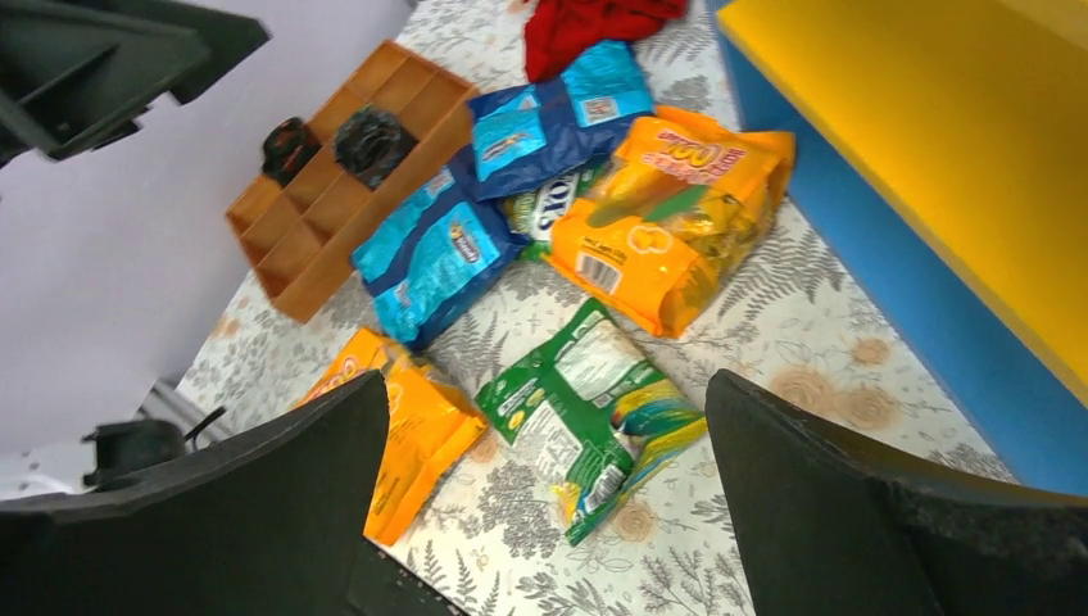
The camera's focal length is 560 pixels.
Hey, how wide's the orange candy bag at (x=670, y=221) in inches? 6.4
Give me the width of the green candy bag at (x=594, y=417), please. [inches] 4.6
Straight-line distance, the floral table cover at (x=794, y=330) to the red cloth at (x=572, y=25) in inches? 17.0
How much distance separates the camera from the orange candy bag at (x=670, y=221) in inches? 15.9
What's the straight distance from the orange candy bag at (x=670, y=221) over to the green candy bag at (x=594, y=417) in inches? 6.0
